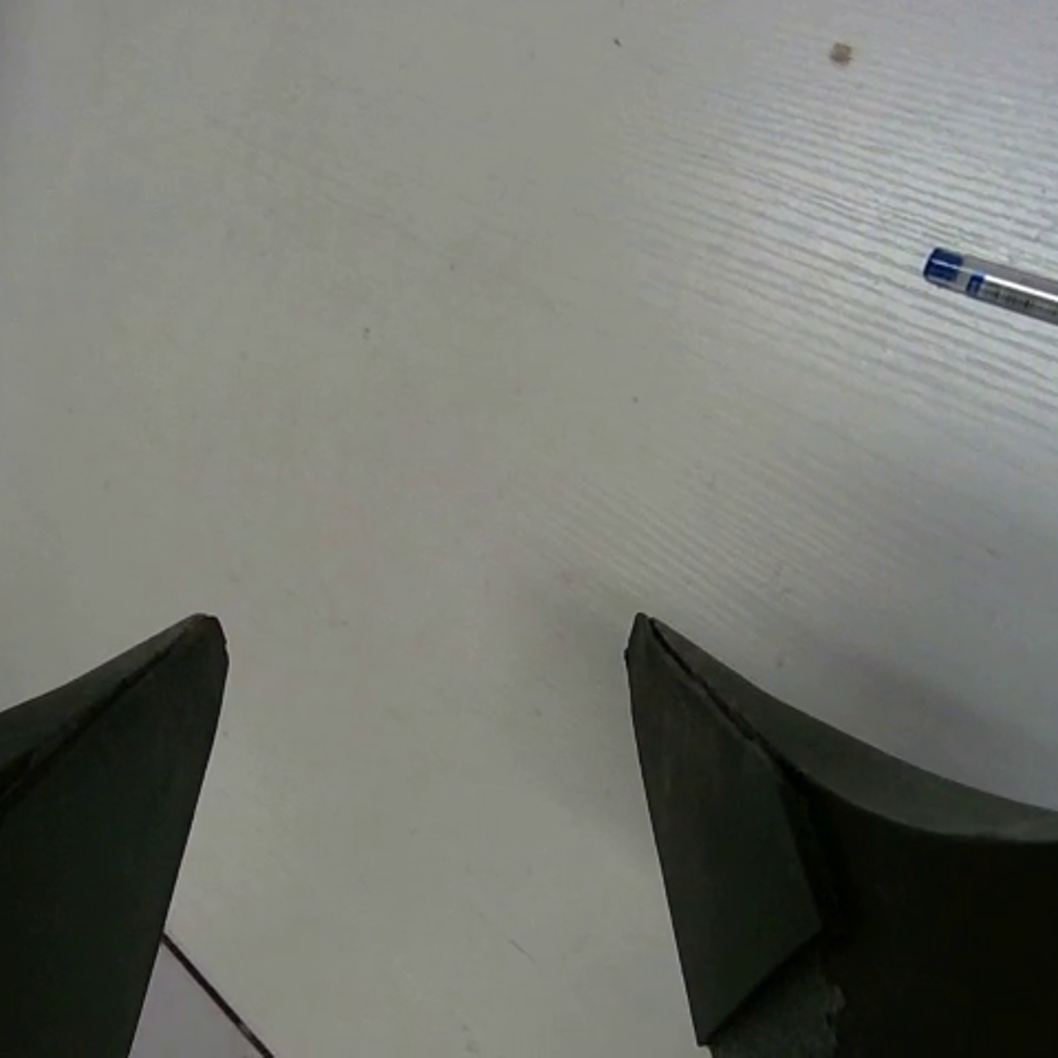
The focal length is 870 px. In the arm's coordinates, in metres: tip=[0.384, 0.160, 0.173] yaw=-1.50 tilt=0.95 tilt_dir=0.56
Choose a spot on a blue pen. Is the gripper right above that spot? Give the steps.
Blue pen: at (1030, 296)
Where the gripper would land: (707, 562)
Error right in the picture ≈ 0.085 m
Error up in the picture ≈ 0.077 m
Picture right, in the arm's axes = (cos(yaw), sin(yaw)) = (cos(-1.50), sin(-1.50)) = (0.071, -0.997)
Picture up, in the arm's axes = (-sin(yaw), cos(yaw)) = (0.997, 0.071)
Move = error right × picture right + error up × picture up = 0.085 × (0.071, -0.997) + 0.077 × (0.997, 0.071) = (0.083, -0.079) m
Goal = tip + move = (0.384, 0.160) + (0.083, -0.079) = (0.467, 0.081) m
Distance to move = √(0.083² + (-0.079)²) = 0.115 m
Lined up (within 0.02 m)? 0.115 ≥ 0.02, so no
